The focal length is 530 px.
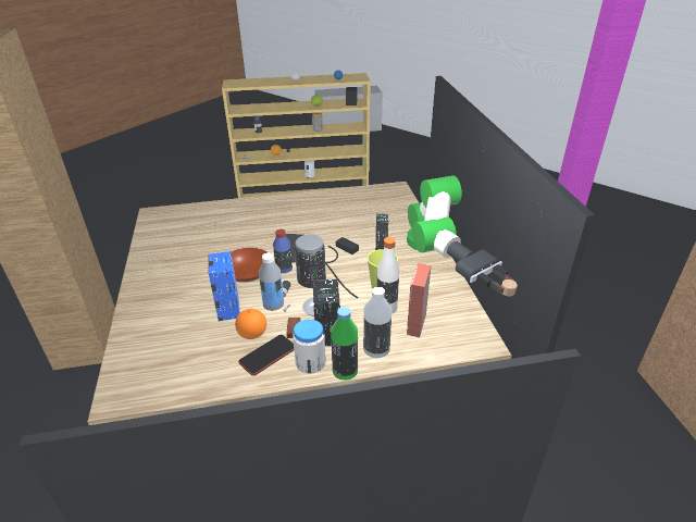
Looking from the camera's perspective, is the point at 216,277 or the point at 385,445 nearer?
the point at 385,445

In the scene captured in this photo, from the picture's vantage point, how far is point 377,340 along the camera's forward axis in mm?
1311

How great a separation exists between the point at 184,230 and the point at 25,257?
0.729 m

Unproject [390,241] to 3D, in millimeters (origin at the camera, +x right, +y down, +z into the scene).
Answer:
(110, -49, 1361)

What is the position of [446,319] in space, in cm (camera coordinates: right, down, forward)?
(27.2, 16.1, 146.3)

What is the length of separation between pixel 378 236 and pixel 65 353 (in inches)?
65.58

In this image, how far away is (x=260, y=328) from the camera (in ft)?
4.504

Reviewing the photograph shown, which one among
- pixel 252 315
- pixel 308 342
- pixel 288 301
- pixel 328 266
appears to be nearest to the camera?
pixel 308 342

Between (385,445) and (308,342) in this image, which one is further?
(308,342)

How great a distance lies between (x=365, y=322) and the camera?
129.7 centimetres

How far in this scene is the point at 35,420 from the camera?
86.65 inches

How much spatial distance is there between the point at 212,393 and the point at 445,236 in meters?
0.712

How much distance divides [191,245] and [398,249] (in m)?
0.688

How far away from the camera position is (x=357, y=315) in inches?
58.16

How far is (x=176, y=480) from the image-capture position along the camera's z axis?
104.4cm

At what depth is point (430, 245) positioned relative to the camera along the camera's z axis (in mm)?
1429

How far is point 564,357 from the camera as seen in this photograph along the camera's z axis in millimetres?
1058

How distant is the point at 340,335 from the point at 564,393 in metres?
0.497

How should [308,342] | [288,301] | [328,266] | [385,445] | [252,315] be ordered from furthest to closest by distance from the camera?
1. [328,266]
2. [288,301]
3. [252,315]
4. [308,342]
5. [385,445]

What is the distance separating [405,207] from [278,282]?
69.2cm

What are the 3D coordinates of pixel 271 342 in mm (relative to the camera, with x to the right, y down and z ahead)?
(-201, 212, 1386)

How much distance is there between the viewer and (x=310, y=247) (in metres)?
1.502

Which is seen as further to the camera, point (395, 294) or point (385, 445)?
point (395, 294)
